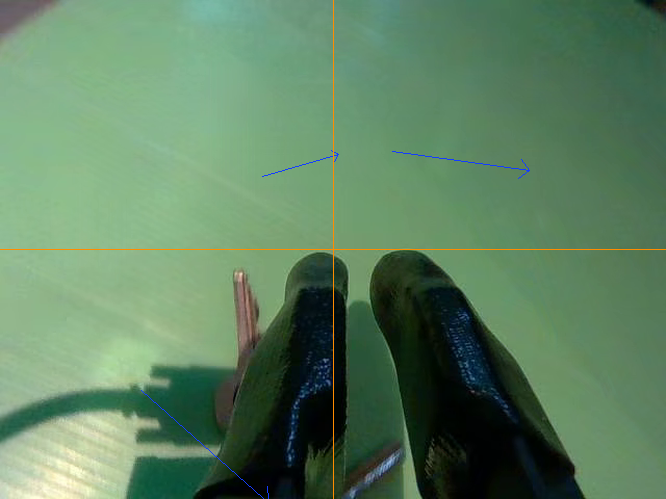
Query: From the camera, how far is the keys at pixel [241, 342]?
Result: Estimated at 0.126 metres.
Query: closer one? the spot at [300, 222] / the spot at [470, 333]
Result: Pretty sure it's the spot at [470, 333].
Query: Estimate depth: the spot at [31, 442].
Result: The depth is 0.100 metres.
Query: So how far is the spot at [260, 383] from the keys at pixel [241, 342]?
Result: Around 0.066 metres, point to point.
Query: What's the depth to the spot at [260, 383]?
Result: Maybe 0.062 metres.
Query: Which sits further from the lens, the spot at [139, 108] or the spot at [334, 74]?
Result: I'd go with the spot at [334, 74].
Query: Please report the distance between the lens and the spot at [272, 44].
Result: The depth is 0.199 metres.
